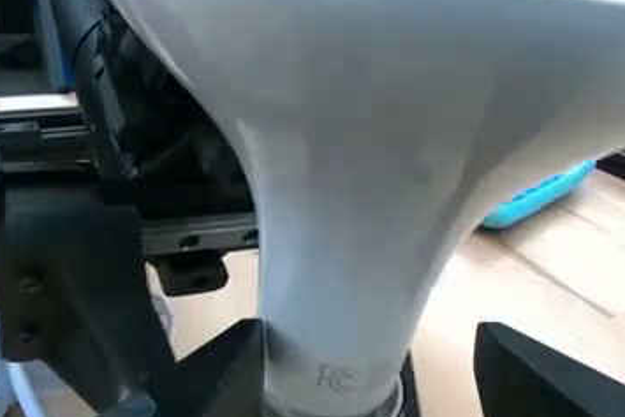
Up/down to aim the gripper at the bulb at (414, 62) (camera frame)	Up
